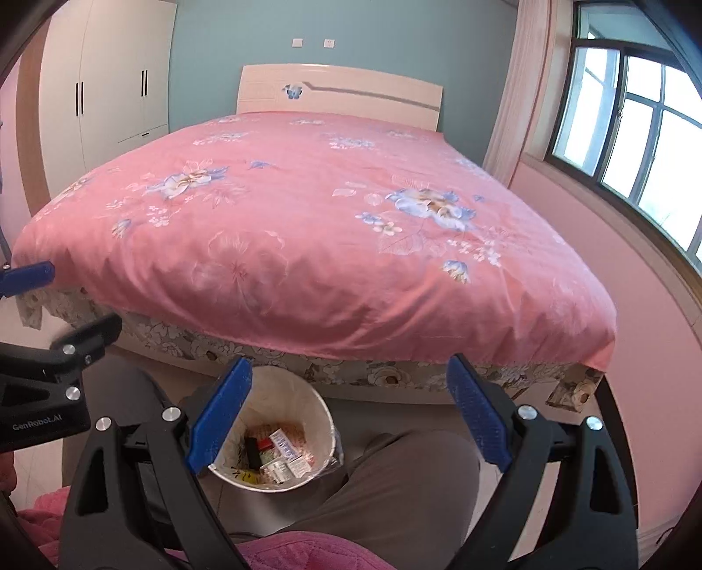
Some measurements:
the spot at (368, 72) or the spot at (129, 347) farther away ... the spot at (368, 72)
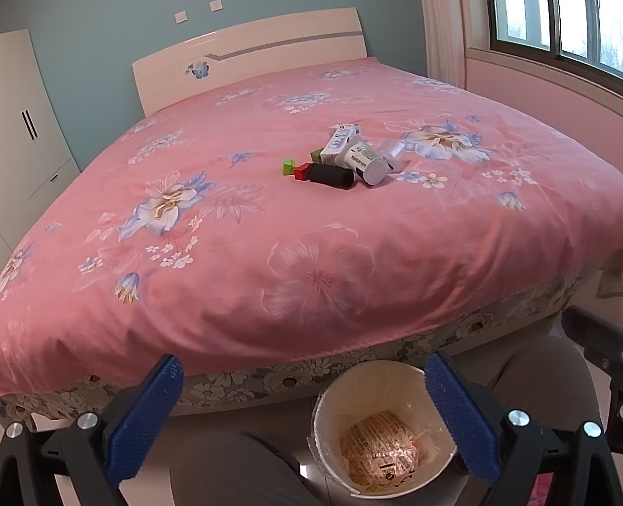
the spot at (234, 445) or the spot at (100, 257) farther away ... the spot at (100, 257)
